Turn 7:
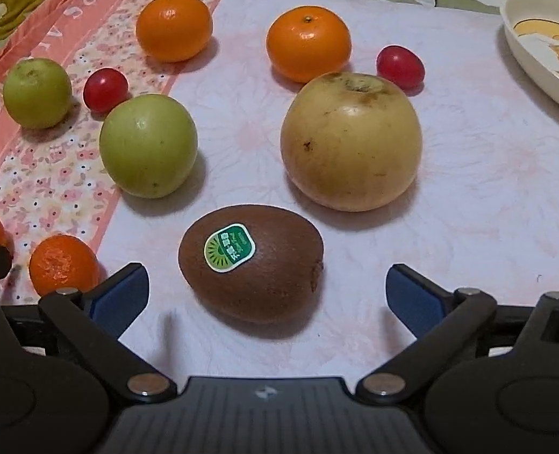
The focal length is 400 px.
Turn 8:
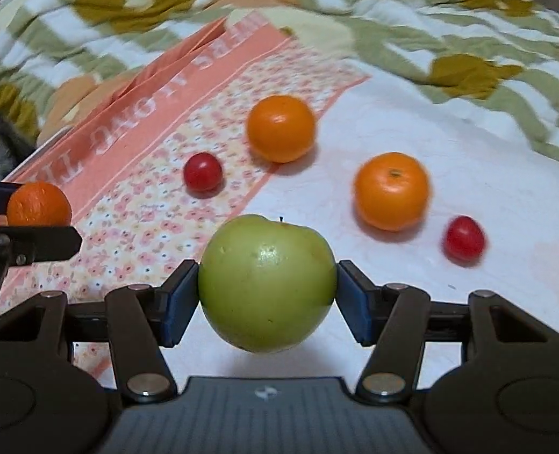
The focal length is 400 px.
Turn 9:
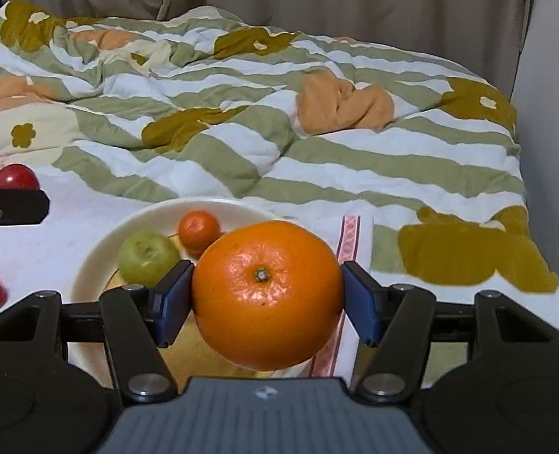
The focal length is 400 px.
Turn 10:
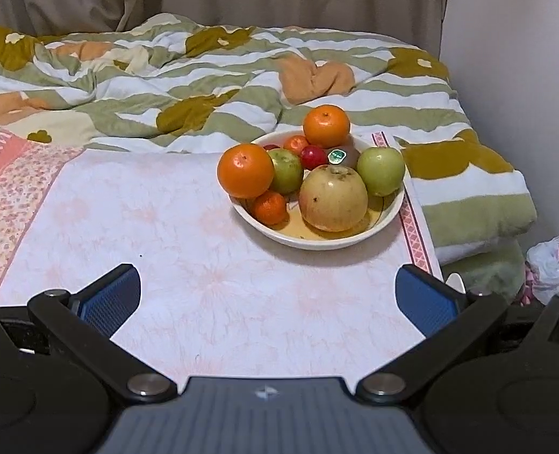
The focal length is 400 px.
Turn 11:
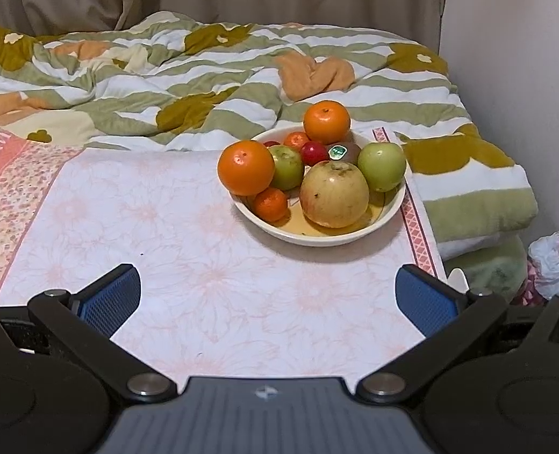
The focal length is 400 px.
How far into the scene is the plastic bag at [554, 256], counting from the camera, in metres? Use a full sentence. Along the camera's viewing axis, the plastic bag at [554, 256] is 0.707 metres out.
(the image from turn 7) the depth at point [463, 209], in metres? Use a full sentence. The depth of point [463, 209] is 0.210 metres.
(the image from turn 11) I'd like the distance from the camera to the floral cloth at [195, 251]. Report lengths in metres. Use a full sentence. The floral cloth at [195, 251] is at a depth of 0.414 metres.
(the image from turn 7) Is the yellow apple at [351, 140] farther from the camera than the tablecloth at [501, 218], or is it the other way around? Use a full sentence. Of the yellow apple at [351, 140] and the tablecloth at [501, 218], the one with the larger depth is the tablecloth.
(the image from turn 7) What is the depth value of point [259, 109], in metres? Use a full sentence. The distance from the camera to point [259, 109] is 0.252 metres.
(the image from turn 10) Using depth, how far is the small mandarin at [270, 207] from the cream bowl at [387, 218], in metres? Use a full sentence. The Euclidean distance from the small mandarin at [270, 207] to the cream bowl at [387, 218] measures 0.122 metres.
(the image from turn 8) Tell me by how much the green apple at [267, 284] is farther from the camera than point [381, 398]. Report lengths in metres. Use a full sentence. Compared with point [381, 398], the green apple at [267, 284] is farther from the lens by 0.061 metres.
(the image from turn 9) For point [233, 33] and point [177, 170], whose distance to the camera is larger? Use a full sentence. Between point [233, 33] and point [177, 170], the object deeper in the scene is point [233, 33].
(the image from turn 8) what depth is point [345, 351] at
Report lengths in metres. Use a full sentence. Point [345, 351] has a depth from the camera of 0.244 metres.
